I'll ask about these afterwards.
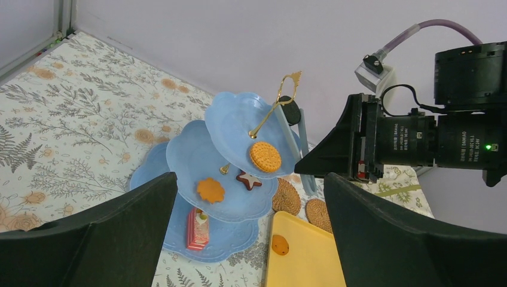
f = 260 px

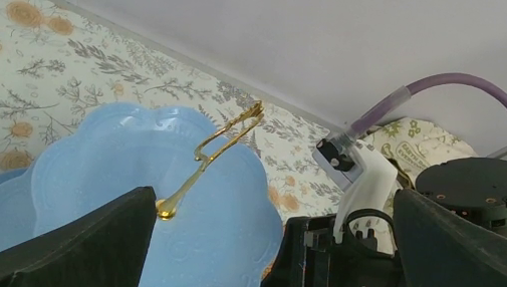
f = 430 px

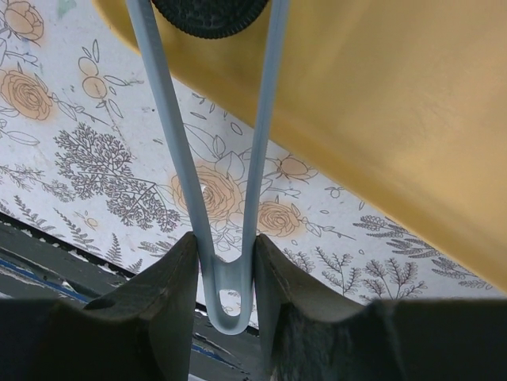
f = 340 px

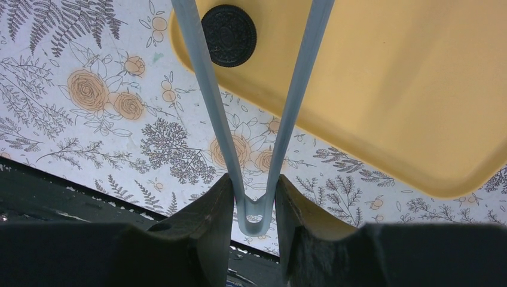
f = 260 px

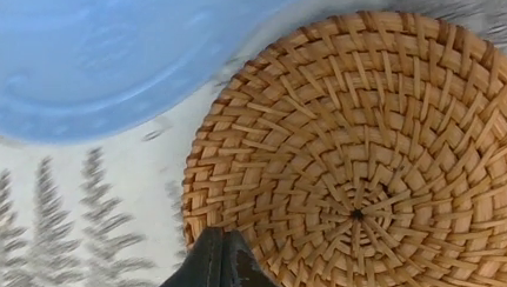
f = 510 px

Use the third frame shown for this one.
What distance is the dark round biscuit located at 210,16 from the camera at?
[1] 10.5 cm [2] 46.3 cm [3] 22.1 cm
1
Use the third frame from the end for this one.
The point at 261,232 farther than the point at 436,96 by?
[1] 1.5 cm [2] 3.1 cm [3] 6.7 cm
3
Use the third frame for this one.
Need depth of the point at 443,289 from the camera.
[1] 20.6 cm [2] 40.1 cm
1
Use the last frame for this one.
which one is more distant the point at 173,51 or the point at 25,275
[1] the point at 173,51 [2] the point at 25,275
2
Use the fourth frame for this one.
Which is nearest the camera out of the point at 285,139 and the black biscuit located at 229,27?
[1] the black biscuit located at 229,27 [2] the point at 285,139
2
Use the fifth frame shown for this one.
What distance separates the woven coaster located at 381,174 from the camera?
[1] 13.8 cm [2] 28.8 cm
1
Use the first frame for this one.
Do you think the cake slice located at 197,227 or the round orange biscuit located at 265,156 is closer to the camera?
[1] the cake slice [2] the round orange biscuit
2
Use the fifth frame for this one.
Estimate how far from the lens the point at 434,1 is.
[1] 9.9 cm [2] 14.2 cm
2
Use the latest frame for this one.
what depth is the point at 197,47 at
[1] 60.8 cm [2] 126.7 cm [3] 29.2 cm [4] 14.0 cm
4
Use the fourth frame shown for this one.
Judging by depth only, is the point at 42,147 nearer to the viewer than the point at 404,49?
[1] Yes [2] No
2
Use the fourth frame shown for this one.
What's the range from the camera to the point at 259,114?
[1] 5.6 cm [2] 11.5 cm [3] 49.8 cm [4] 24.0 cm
4
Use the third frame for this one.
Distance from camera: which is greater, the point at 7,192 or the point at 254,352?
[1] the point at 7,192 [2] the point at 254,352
2
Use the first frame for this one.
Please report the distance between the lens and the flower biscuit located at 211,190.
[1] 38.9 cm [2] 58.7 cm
1
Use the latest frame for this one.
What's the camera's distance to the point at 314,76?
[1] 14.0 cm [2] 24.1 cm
1
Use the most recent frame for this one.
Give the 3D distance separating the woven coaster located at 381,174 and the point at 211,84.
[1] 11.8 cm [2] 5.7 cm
2
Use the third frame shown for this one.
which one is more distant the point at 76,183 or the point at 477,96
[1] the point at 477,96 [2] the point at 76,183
2
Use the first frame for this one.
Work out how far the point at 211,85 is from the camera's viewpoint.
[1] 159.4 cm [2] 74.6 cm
2
